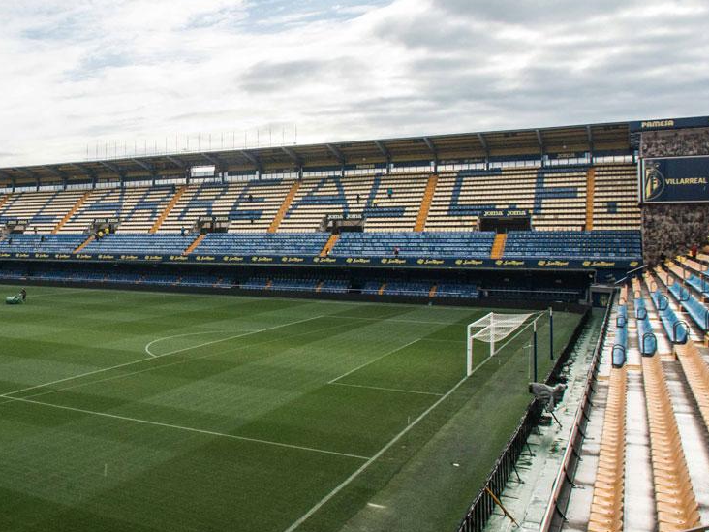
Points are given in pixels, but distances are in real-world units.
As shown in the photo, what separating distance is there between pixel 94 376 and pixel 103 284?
3491 cm

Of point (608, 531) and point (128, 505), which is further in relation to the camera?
point (128, 505)

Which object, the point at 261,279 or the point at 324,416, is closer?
the point at 324,416

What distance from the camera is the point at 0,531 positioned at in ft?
35.8

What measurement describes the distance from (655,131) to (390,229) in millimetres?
15819

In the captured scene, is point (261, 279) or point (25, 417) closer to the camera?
point (25, 417)

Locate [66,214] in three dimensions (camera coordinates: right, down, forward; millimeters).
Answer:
(-25171, -4679, 66883)

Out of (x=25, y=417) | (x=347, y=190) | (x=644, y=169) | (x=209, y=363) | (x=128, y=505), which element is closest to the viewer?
(x=128, y=505)

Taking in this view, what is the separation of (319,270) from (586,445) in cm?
4018

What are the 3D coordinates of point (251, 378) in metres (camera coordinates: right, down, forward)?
(-3.11, 3.35, 23.71)

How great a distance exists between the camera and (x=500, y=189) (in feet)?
194

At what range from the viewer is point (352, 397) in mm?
21855

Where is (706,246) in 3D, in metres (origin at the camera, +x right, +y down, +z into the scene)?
(18.30, -0.86, 50.92)

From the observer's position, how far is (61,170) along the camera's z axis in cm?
6960

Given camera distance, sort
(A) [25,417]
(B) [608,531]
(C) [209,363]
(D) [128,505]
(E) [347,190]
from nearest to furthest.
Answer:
(B) [608,531]
(D) [128,505]
(A) [25,417]
(C) [209,363]
(E) [347,190]

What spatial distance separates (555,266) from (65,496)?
39.6 metres

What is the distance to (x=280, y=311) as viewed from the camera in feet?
140

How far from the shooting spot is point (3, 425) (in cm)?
1650

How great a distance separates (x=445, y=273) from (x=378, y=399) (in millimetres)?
30373

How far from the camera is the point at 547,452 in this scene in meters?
16.9

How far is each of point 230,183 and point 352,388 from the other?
47.4 metres

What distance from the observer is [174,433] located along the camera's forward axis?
672 inches

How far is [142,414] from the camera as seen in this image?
60.9ft
